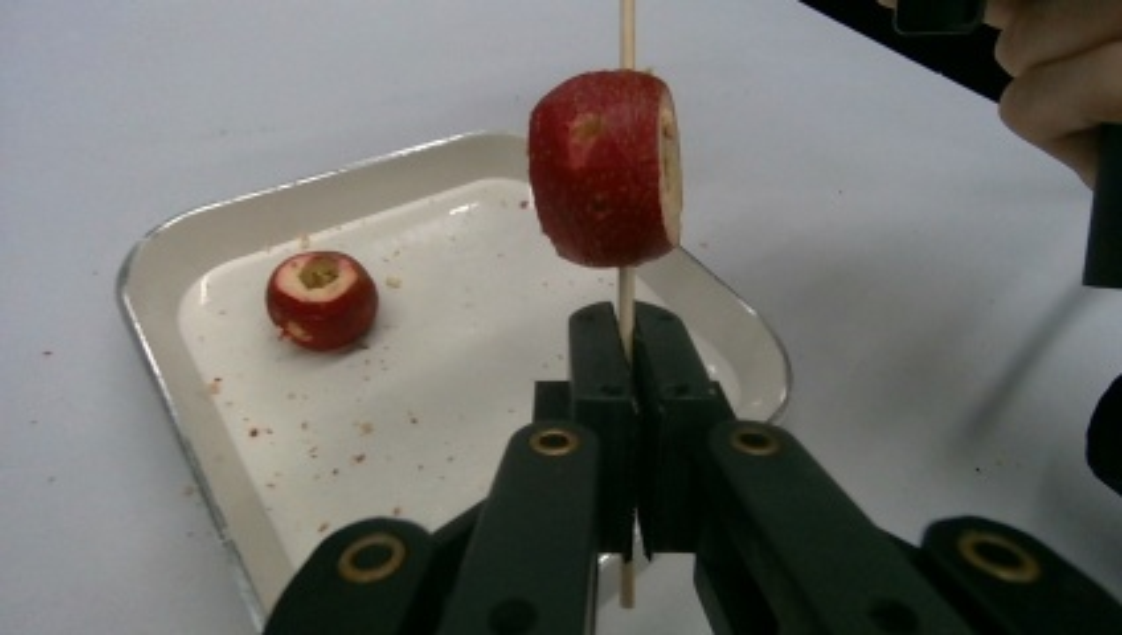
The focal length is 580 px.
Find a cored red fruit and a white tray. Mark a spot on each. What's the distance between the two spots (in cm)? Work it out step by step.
Cored red fruit: pixel (321, 295), depth ≈ 15.4 cm
White tray: pixel (332, 440), depth ≈ 14.7 cm
Offset across the image ≈ 3.8 cm
Depth offset = 15.4 - 14.7 = 0.7 cm
Straight-line distance = √(offset across the image² + depth offset²) = √(3.8² + 0.7²) = 3.9 cm
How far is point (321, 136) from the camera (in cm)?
23.5
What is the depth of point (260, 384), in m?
0.15
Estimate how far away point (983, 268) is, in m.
0.25
